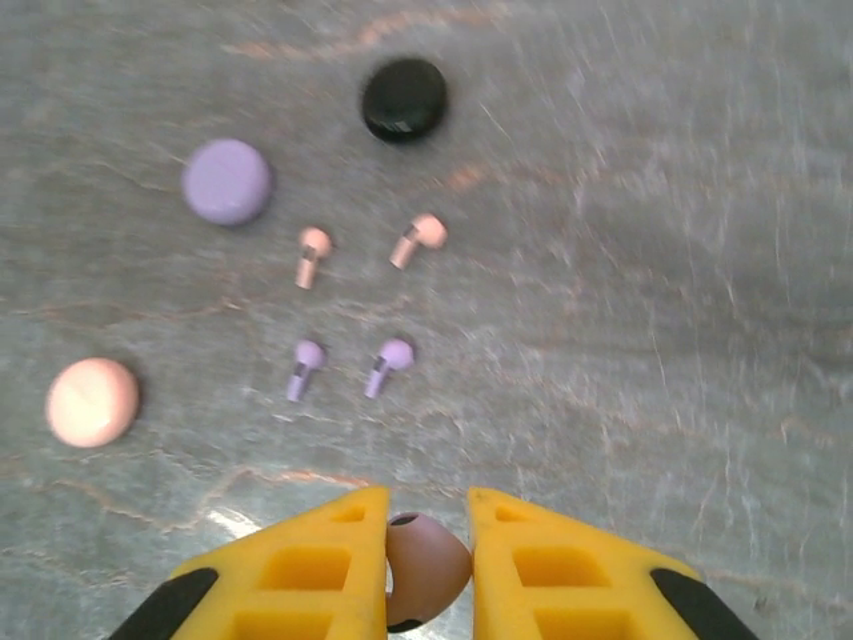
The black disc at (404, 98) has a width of 47 mm.
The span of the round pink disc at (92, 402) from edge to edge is 50 mm.
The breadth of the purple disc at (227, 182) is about 51 mm.
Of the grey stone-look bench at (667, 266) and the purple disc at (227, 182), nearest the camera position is the grey stone-look bench.
